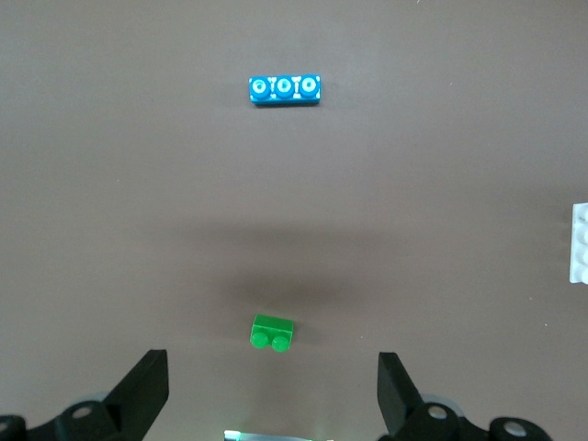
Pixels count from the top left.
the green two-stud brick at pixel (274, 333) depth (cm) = 54.8
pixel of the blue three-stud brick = (285, 89)
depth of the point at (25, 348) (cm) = 59.9
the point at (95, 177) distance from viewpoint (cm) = 53.5
